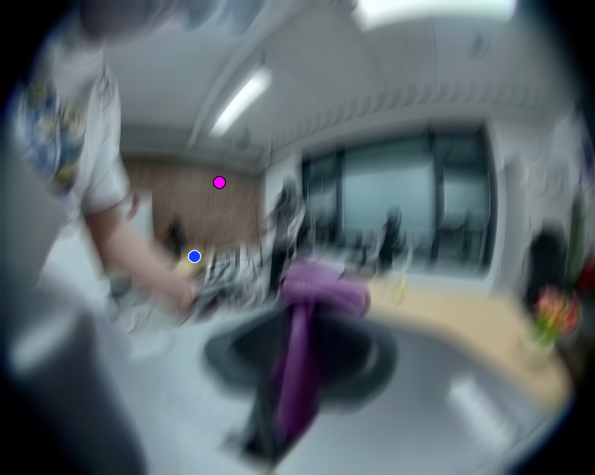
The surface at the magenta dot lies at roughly 2.62 metres from the camera.
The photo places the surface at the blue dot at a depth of 1.29 metres.
